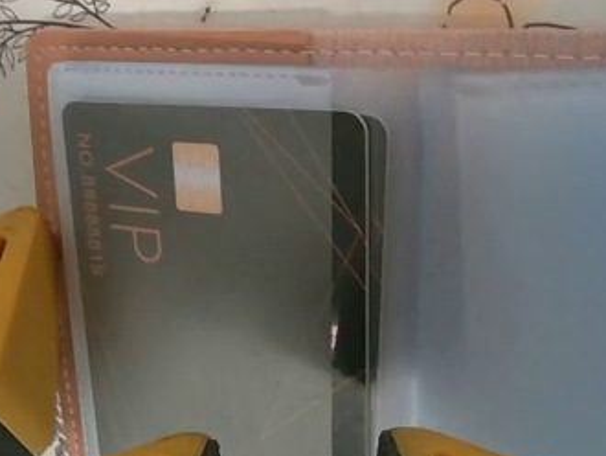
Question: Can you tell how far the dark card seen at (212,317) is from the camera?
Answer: Approx. 11.7 centimeters

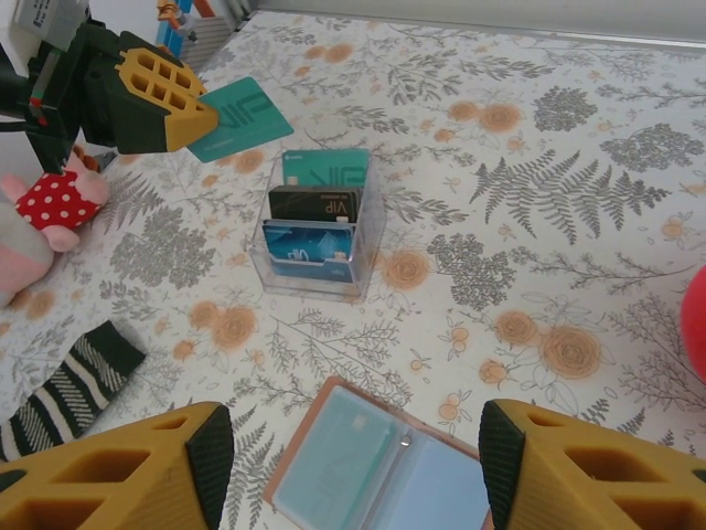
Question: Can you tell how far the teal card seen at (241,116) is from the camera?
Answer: Approx. 30.0 centimeters

